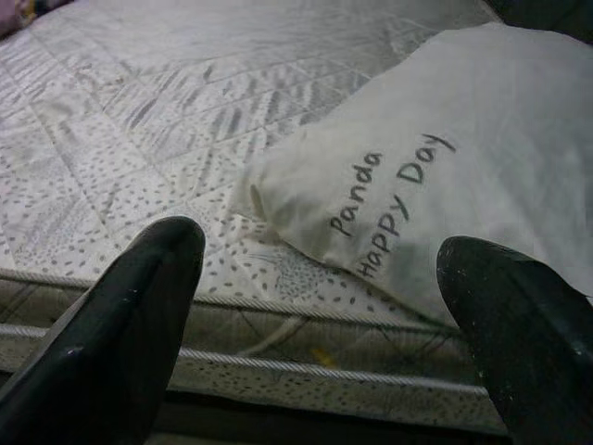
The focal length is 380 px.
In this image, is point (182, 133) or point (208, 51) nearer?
point (182, 133)

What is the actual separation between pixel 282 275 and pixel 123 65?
0.640 metres

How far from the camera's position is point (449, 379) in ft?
1.350

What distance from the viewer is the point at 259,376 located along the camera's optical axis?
0.459 meters

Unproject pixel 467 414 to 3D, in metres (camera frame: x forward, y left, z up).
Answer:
(0.474, -0.212, -0.242)

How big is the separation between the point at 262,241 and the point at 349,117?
0.176 m

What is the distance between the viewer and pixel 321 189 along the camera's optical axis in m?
0.367

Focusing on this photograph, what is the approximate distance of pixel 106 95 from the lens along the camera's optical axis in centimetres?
70.1

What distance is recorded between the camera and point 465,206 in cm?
31.8

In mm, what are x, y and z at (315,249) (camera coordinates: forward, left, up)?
(407, -18, -29)

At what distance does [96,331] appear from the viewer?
0.058 m

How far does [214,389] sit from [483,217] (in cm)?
40.1

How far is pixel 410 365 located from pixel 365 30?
89.8cm

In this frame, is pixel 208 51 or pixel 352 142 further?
pixel 208 51

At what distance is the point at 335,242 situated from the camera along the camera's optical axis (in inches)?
14.90

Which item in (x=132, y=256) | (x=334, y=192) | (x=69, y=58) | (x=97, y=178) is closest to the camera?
(x=132, y=256)

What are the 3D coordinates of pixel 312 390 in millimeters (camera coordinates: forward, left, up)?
(470, -17, -209)

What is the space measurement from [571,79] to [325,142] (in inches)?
11.93

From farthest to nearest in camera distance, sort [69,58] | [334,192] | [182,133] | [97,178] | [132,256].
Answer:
[69,58], [182,133], [97,178], [334,192], [132,256]

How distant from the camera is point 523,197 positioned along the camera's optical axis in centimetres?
31.4

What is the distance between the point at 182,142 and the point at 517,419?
0.602 m

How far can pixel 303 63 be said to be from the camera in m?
0.837

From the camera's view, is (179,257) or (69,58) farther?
(69,58)
